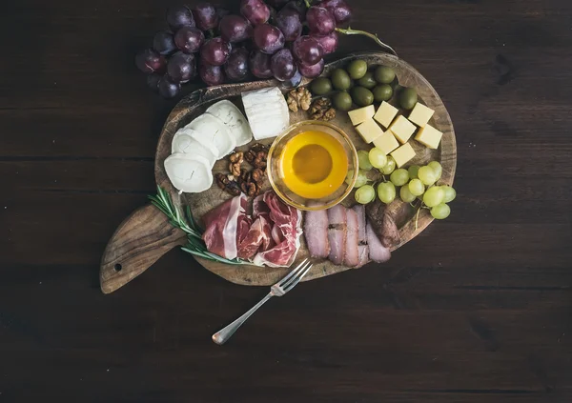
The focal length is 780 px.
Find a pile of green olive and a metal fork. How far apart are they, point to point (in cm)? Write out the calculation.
Pile of green olive: at (363, 87), depth ≈ 86.0 cm
Metal fork: at (274, 292), depth ≈ 87.6 cm
Offset in the image plane ≈ 25.0 cm
Depth offset = 87.6 - 86.0 = 1.6 cm
Distance = sqrt(offset in the image plane^2 + depth offset^2) = sqrt(25.0^2 + 1.6^2) = 25.1 cm
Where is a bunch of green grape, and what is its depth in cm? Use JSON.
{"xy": [403, 181], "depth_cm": 85.9}
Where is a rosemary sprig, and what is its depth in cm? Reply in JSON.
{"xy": [188, 228], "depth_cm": 86.1}
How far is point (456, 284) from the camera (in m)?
0.91
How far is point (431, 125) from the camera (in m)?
0.87
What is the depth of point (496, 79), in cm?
88.9
